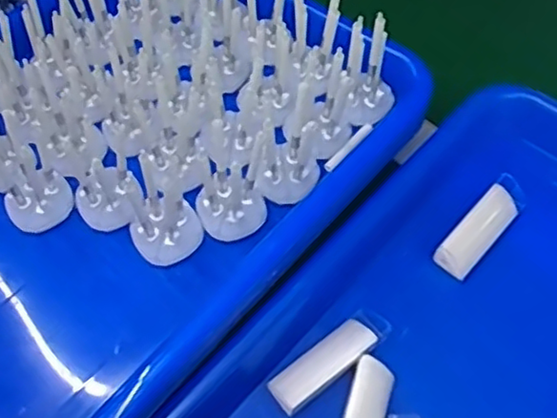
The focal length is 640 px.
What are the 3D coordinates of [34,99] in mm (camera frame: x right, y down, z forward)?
(-149, -66, 367)

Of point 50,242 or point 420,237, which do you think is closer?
point 50,242

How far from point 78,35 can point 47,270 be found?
0.495ft

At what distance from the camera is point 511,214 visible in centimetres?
38.4

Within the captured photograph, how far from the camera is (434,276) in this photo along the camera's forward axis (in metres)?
0.371

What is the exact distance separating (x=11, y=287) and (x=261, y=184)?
5.74 inches

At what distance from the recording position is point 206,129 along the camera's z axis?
1.247 ft

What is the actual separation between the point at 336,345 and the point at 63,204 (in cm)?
16.0

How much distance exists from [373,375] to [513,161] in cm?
15.8

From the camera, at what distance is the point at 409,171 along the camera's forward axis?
1.240ft

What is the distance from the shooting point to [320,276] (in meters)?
0.343

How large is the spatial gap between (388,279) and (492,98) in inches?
5.06

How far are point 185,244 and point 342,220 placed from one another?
8.6 cm

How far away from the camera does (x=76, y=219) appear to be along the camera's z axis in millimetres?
346

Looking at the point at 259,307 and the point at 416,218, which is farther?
the point at 416,218

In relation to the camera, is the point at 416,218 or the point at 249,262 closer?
the point at 249,262

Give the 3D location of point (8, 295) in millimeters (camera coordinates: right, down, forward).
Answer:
(-144, 46, 333)

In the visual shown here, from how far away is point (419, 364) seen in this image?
34.9 cm

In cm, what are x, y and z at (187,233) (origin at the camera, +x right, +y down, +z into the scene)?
(-4.9, 1.2, 34.1)

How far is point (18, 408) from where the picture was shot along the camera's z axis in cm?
29.7

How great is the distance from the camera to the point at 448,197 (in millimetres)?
394
